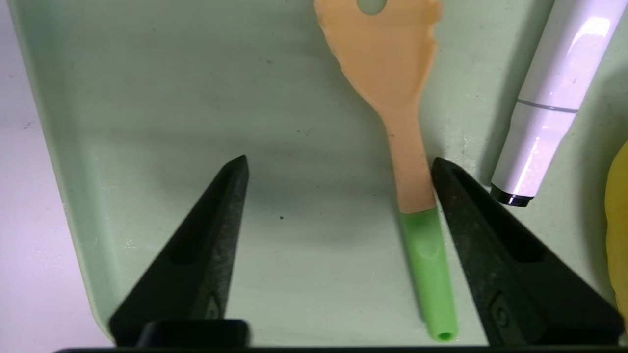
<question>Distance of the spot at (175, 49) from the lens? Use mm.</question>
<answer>Roughly 113 millimeters.</answer>
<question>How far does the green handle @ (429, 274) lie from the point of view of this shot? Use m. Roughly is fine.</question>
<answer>Roughly 0.13 meters.</answer>
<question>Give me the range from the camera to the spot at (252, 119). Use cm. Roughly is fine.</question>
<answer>Depth: 12 centimeters.</answer>
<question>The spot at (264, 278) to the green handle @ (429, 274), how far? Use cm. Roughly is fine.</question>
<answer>I'd say 7 centimeters.</answer>
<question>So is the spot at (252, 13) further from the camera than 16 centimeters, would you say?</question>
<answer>No</answer>
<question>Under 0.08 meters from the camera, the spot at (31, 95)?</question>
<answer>No</answer>
